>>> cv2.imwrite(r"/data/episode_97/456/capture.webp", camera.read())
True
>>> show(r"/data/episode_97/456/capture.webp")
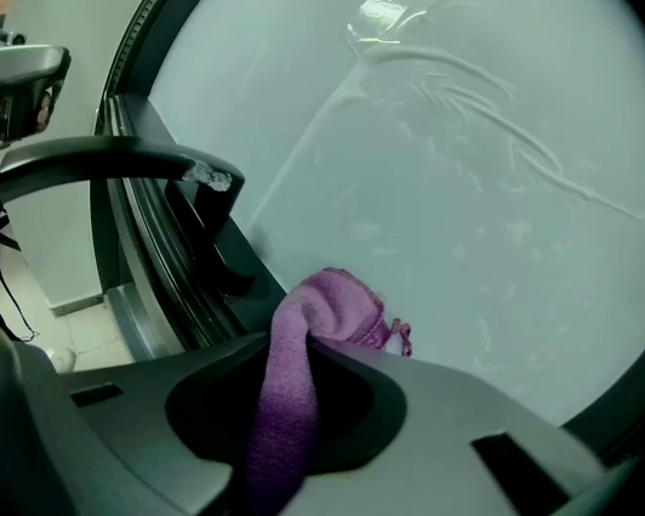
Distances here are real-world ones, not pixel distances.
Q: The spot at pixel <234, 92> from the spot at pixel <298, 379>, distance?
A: About 23.3 cm
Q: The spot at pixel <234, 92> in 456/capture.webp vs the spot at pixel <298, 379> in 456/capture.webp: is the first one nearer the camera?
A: No
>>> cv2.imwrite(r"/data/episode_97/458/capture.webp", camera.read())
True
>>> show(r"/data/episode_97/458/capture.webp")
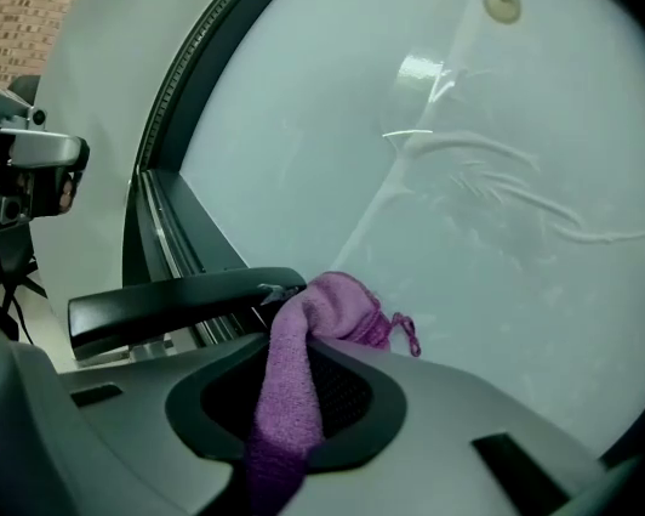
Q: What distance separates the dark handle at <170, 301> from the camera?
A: About 5.6 cm
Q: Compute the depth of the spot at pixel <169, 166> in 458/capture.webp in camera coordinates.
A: About 27.3 cm
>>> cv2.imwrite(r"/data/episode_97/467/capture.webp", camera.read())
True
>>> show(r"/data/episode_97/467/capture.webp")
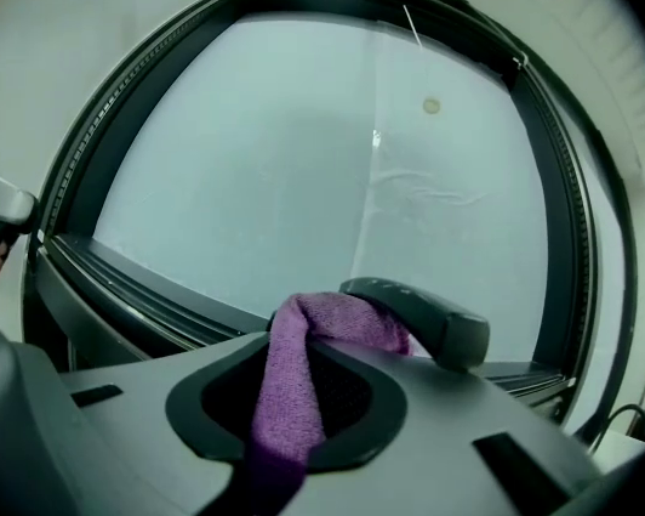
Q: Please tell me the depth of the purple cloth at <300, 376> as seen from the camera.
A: About 8.3 cm
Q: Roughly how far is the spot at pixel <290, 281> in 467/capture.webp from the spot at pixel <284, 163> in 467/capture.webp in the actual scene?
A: About 13.9 cm
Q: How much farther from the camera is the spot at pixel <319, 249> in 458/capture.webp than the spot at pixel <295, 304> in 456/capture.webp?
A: 4.2 cm
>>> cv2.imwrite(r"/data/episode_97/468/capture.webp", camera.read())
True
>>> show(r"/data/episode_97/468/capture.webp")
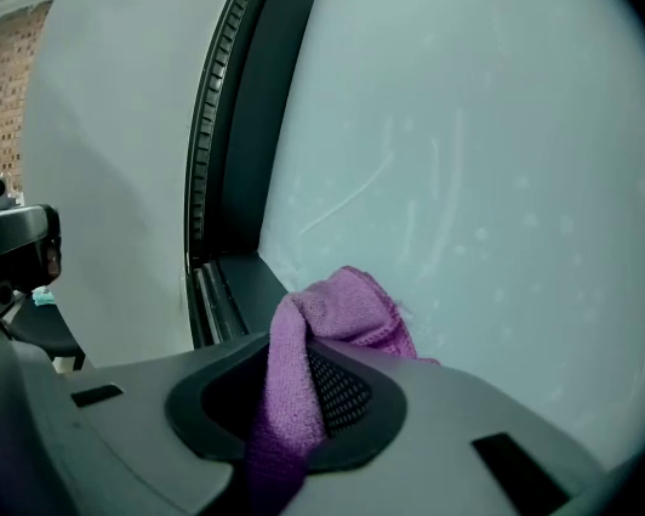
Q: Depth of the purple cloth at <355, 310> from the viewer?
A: About 10.7 cm
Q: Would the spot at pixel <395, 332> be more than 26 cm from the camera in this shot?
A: No
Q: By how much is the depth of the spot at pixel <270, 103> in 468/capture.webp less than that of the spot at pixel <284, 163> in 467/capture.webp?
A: 4.8 cm
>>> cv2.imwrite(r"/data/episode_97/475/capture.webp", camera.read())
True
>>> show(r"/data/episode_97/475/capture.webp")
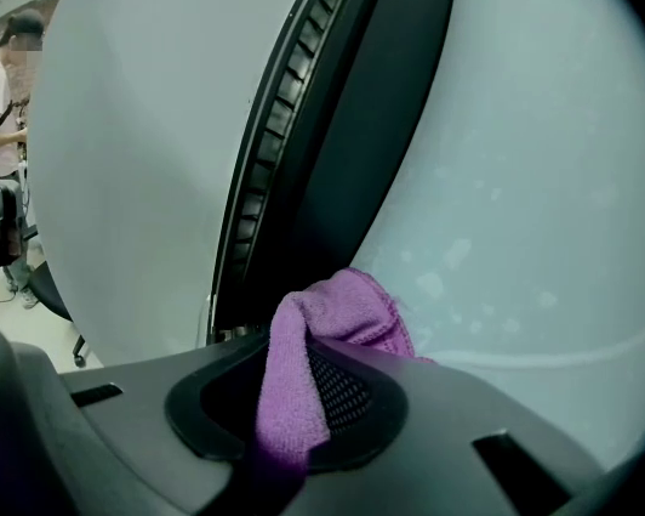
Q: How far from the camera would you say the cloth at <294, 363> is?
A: About 8.9 cm
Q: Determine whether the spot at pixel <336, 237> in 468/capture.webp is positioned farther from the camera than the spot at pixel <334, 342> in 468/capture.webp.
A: Yes
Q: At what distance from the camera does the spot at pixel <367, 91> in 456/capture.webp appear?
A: About 9.2 cm
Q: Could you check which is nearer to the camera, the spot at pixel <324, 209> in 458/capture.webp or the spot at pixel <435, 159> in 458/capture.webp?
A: The spot at pixel <435, 159> in 458/capture.webp
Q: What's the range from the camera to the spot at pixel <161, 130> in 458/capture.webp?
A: About 22.1 cm
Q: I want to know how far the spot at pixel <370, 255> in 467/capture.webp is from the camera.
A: About 19.8 cm
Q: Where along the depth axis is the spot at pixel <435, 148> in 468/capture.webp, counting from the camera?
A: About 7.2 cm
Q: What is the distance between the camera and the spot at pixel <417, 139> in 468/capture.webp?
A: About 7.8 cm
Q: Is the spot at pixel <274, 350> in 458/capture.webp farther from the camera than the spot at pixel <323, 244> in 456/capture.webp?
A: No
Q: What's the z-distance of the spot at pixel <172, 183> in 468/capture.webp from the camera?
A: About 19.9 cm
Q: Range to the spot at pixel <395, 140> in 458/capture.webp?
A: About 11.9 cm
